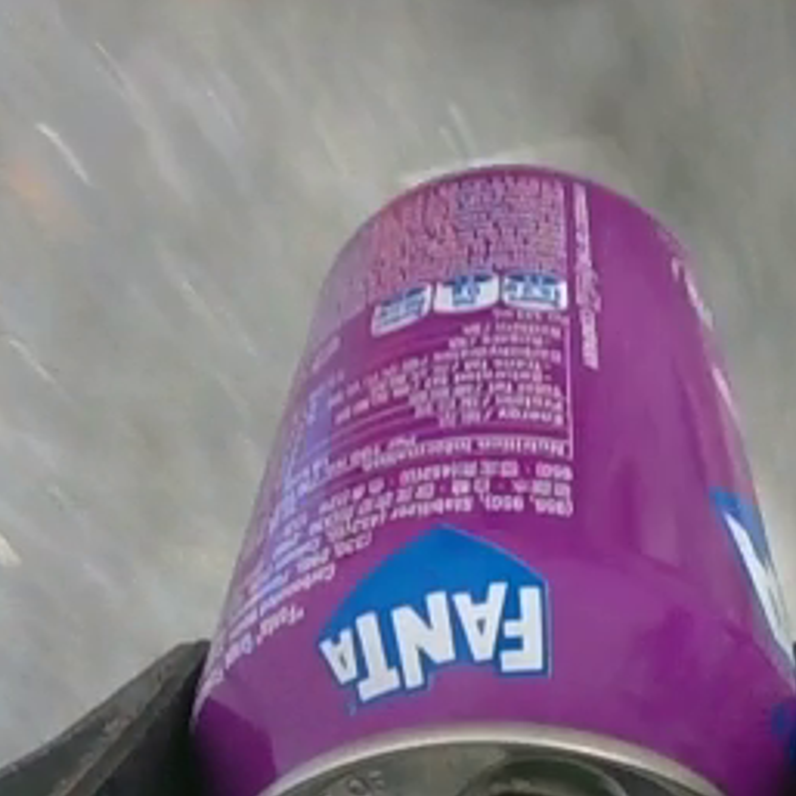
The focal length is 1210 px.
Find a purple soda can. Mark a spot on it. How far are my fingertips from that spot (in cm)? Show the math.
Where the fingertips would meet: pixel (504, 659), depth ≈ 14.9 cm
Purple soda can: pixel (500, 720), depth ≈ 9.9 cm
Ahead = object depth - fingertip depth = 9.9 - 14.9 = -5.0 cm
Right of the fingertips ≈ 0.0 cm
Down from the fingertips ≈ -0.1 cm
Straight-line distance = √(ahead² + right² + down²) = √((-5.0)² + 0.0² + (-0.1)²) = 5.0 cm
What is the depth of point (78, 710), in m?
0.45
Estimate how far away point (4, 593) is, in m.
0.45
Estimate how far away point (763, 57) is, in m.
0.36
